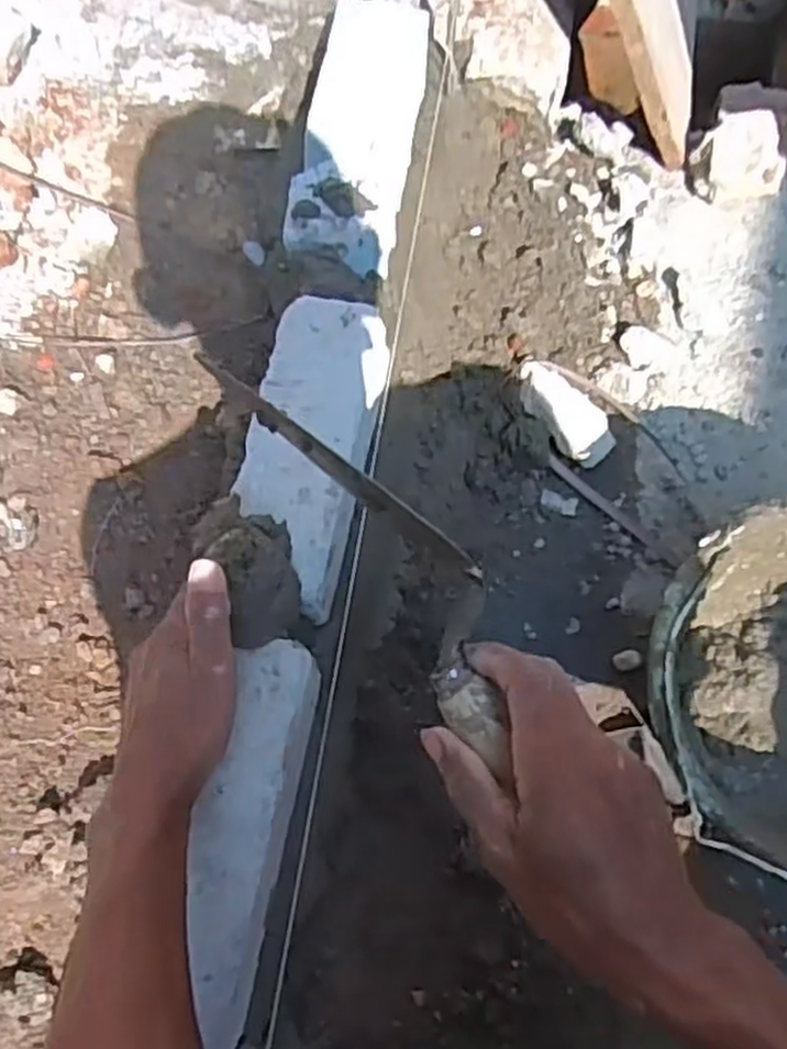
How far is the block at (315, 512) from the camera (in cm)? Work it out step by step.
Endpoints: (374, 307), (300, 610)
Physical size: about 22.5 cm
Apparent size = sqrt((374 - 300)^2 + (610 - 307)^2) = 312 px
Focal length: about 850 px
Distance from the camera = focal length * physical size / apparent size = 850 * 22.5 / 312 = 61.3 cm
